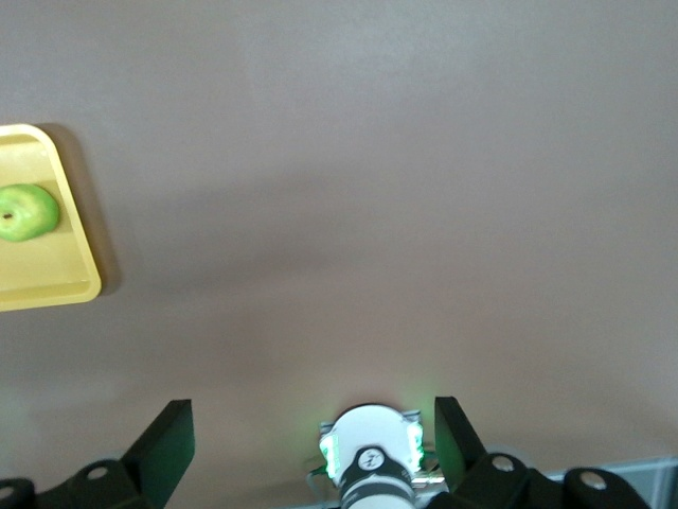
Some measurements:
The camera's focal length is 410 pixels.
### What's the length of the vector from the apple at [23, 211] to the tray at [48, 283]? Answer in a sentence.
Between the apple at [23, 211] and the tray at [48, 283], the distance is 15.5 centimeters.

### How long would a straight line from the spot at [31, 244] to the spot at [654, 204] be? Answer in a sentence.
The direct distance between the spot at [31, 244] and the spot at [654, 204] works out to 95.7 centimeters.

### Say which is more distant from the camera: the spot at [568, 403] or the apple at [23, 211]. Answer in a sentence.
Measured from the camera, the farther of the spot at [568, 403] and the apple at [23, 211] is the spot at [568, 403].

